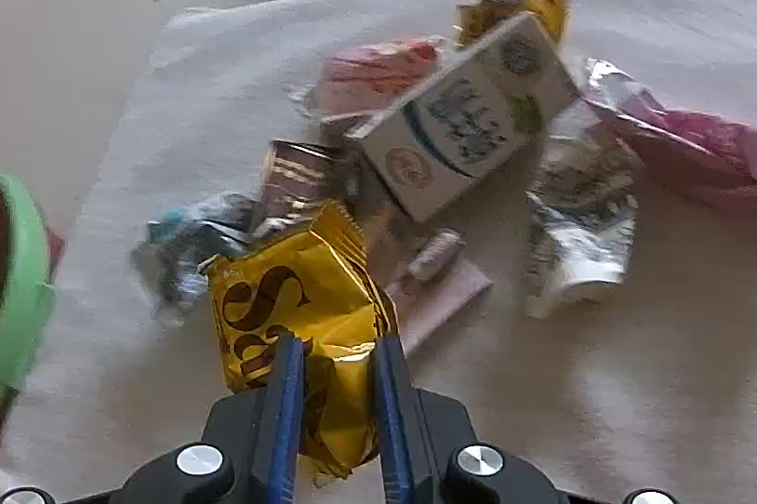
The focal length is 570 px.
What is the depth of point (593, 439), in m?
0.206
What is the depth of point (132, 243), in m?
0.359
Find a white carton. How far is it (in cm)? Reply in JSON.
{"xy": [480, 107], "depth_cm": 25.9}
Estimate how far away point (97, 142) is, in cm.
77.2
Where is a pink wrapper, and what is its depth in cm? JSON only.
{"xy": [717, 162], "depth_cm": 21.5}
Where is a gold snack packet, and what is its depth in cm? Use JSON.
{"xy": [310, 284], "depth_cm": 13.0}
